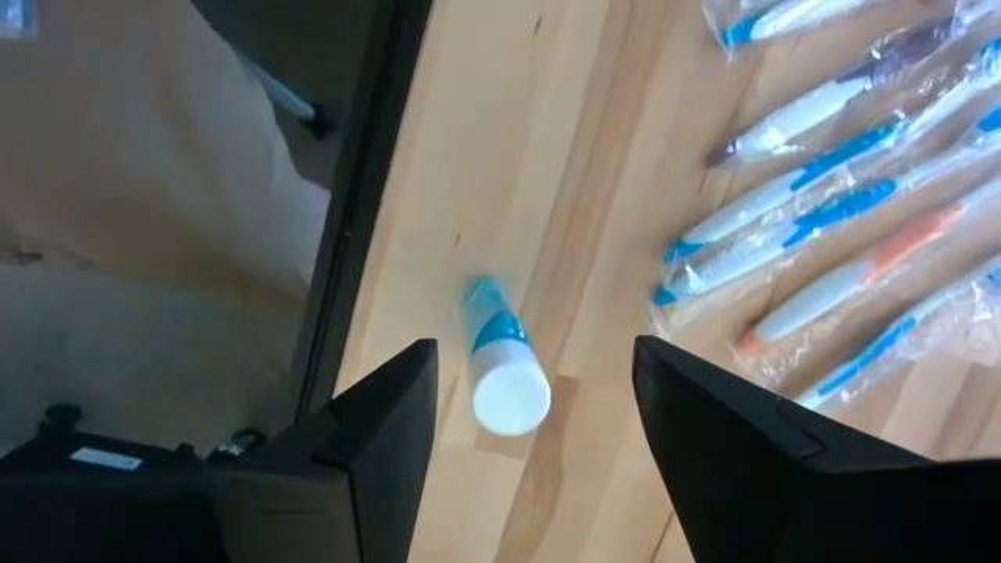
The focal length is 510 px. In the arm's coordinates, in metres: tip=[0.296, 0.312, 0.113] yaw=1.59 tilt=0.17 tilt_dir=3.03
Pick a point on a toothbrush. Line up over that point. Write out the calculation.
Toothbrush: pixel (898, 330)
Going straight down, the gripper lands at: (515, 267)
Offset right in the picture ≈ 0.188 m
Offset up in the picture ≈ -0.033 m
Picture right, in the arm's axes = (cos(yaw), sin(yaw)) = (cos(1.59), sin(1.59)) = (-0.019, 1.000)
Picture up, in the arm's axes = (-sin(yaw), cos(yaw)) = (-1.000, -0.019)
Move = offset right * picture right + offset up * picture up = 0.188 * (-0.019, 1.000) + (-0.033) * (-1.000, -0.019) = (0.029, 0.189) m
New position = tip + move = (0.296, 0.312) + (0.029, 0.189) = (0.325, 0.501) m
Distance to move = sqrt(0.029^2 + 0.189^2) = 0.191 m
Lined up to begin with (within 0.02 m)? 0.191 >= 0.02, so no
